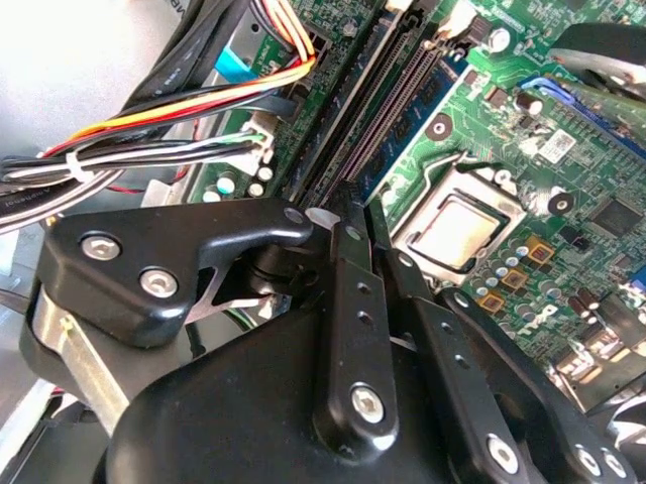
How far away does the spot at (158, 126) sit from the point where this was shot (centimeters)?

That's 12.1 centimeters.

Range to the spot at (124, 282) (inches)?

2.8 inches.

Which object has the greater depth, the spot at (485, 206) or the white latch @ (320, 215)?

The spot at (485, 206) is more distant.

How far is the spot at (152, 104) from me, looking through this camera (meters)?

Roughly 0.115 meters.

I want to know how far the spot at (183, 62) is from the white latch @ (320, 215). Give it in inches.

2.4 inches or so.

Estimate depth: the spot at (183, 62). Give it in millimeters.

Its depth is about 108 millimeters.

